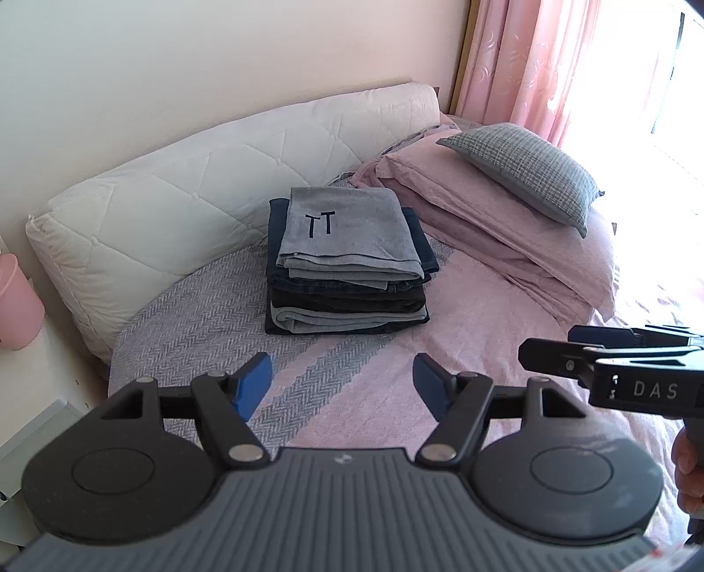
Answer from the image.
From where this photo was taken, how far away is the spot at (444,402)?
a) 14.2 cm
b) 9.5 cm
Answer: b) 9.5 cm
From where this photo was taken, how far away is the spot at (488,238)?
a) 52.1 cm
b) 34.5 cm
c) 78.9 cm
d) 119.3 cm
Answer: c) 78.9 cm
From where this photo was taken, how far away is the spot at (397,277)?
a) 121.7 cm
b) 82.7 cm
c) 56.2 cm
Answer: c) 56.2 cm
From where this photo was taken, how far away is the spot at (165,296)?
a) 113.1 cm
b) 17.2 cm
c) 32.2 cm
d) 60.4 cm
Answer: d) 60.4 cm
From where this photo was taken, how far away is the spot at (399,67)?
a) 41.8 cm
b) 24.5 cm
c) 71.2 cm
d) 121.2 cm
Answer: d) 121.2 cm
